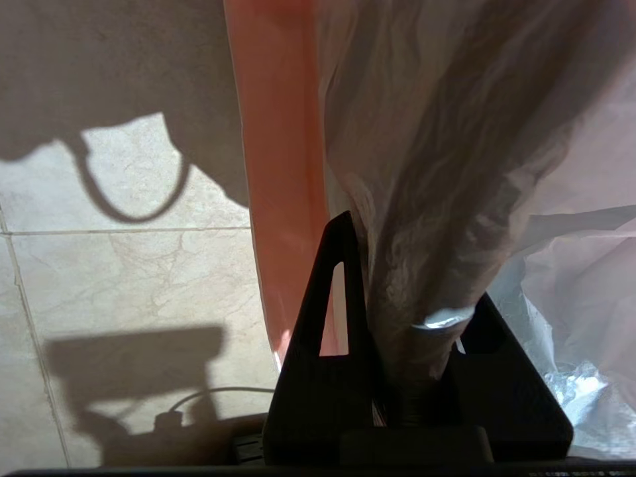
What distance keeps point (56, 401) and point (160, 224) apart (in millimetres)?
212

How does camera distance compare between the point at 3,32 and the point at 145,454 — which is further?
the point at 145,454

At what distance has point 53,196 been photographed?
31.1 cm

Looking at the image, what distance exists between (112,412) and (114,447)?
0.06 metres

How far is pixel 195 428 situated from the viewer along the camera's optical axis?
1.620 feet

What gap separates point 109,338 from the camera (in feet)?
1.28

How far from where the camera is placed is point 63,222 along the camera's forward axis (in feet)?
1.06

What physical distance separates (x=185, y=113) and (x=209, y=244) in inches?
4.32

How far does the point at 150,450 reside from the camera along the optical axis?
0.49m

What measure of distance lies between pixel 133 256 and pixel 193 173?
0.282 ft

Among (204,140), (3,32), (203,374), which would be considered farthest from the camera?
(203,374)

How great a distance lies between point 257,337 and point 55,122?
258mm

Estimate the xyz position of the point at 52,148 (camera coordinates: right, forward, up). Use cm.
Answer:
(-17.4, 29.4, 5.9)

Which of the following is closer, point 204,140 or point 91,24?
point 91,24

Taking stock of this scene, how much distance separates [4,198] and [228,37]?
0.18m

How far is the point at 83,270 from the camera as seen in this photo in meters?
0.35

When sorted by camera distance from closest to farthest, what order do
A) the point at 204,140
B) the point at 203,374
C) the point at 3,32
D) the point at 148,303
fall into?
the point at 3,32 → the point at 204,140 → the point at 148,303 → the point at 203,374

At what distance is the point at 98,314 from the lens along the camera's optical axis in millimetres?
373

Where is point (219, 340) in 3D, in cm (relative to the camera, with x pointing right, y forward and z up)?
(-9.7, 43.1, -10.1)

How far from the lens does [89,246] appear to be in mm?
338

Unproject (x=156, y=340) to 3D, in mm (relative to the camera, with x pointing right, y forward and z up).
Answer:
(-149, 407, -94)

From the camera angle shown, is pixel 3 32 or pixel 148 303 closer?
pixel 3 32

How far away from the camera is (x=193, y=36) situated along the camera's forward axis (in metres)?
0.28
